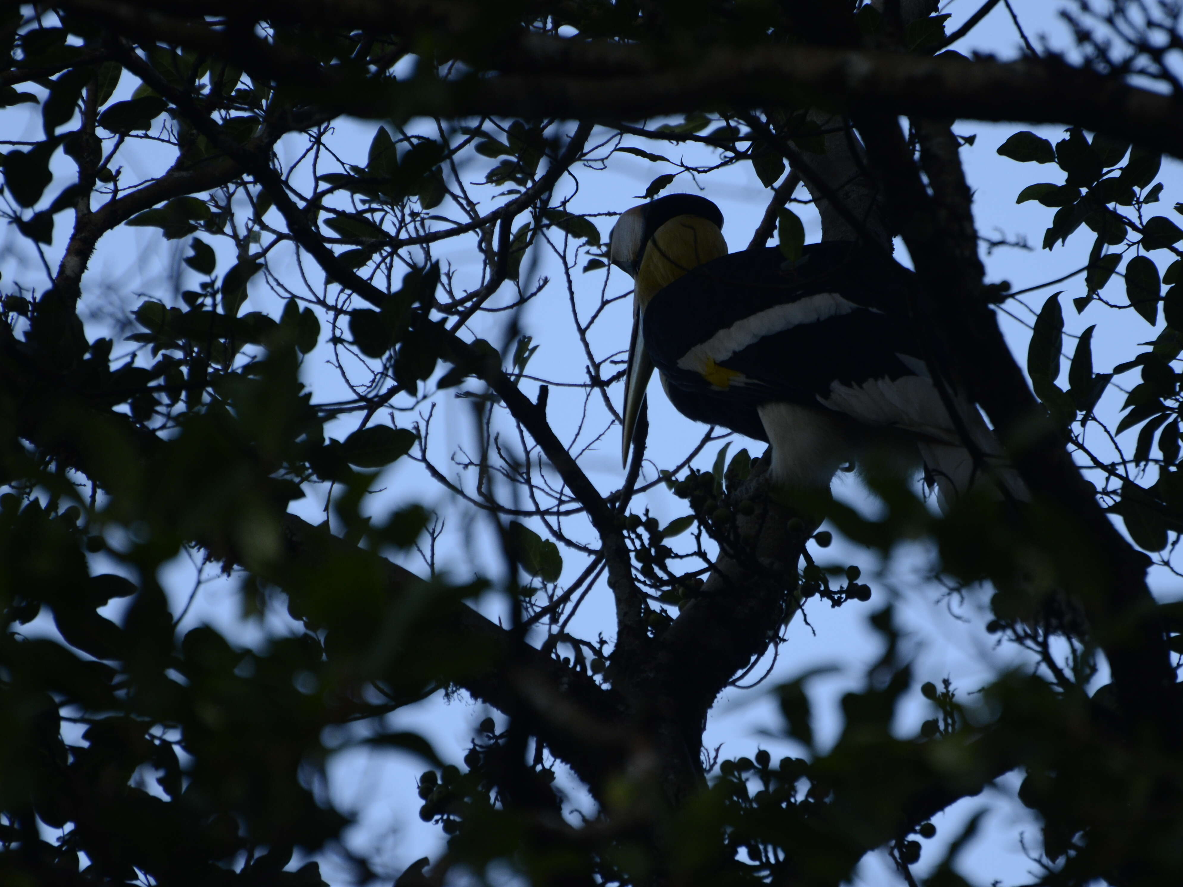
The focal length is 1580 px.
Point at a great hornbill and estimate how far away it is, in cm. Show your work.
Location: (793, 354)
Endpoints: (611, 250), (1023, 486)
Apparent size = sqrt((1023 - 611)^2 + (486 - 250)^2) = 475 px
Real size ≈ 65.0 cm
Distance = focal length * real size / apparent size = 1580 * 65.0 / 475 = 216.2 cm
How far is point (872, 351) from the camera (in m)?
2.109
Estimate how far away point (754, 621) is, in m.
1.790
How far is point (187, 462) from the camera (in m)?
1.015
